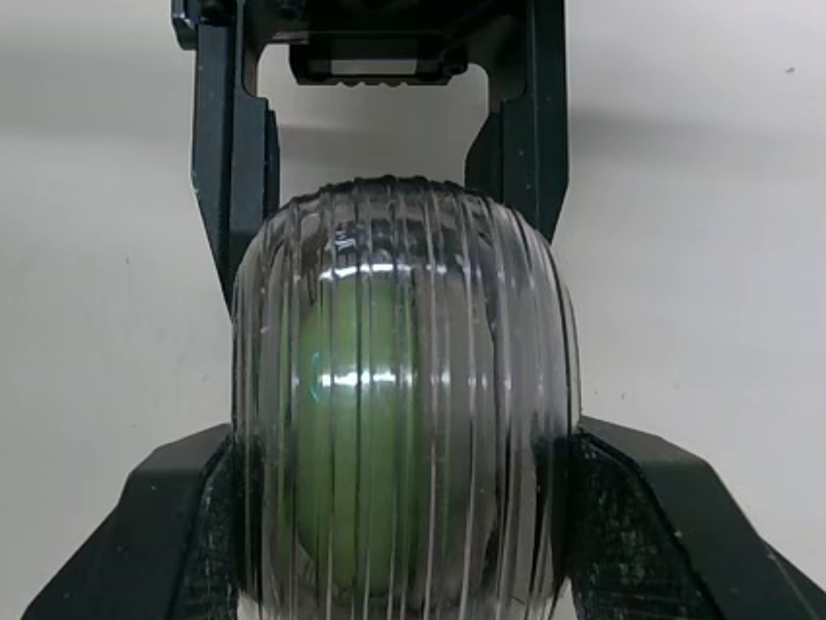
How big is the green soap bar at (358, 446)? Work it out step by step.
Real size ≈ 3.4 cm
Edge pixels: (358, 286), (358, 589)
Size in the image = 589 - 286 = 303 px
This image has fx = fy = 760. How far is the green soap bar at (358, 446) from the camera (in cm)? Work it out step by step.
Distance from the camera = focal length · real size / size in the image = 760 · 3.4 / 303 = 8.5 cm
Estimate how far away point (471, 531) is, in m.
0.084
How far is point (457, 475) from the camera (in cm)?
8.3
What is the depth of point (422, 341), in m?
0.084
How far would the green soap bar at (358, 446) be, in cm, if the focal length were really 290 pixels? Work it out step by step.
Distance from the camera = focal length · real size / size in the image = 290 · 3.4 / 303 = 3.3 cm
